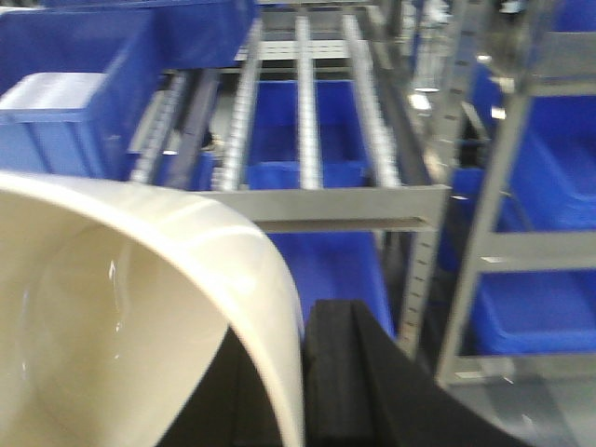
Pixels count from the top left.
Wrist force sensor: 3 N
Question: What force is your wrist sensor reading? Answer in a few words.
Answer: It reads 3 N.

Question: Which of these is closer to the viewer: the point at (205, 327) or the point at (467, 412)?
Answer: point at (467, 412)

Question: I'd like the distance from the camera to the point at (576, 154). I need it in mm.
Answer: 1221

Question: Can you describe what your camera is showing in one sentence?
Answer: A large, smooth, cream-coloured rounded object and a black part are close to the camera, with blurry metal racking and blue bins behind them.

Question: What distance is there between the point at pixel (122, 318) and the point at (487, 315), in mm?
Answer: 1062

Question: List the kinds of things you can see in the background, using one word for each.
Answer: Bins, racking

Question: Find out if the point at pixel (122, 318) is farther than 400 millimeters from the camera
Answer yes or no.
Answer: no

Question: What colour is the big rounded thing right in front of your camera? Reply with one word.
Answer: Cream

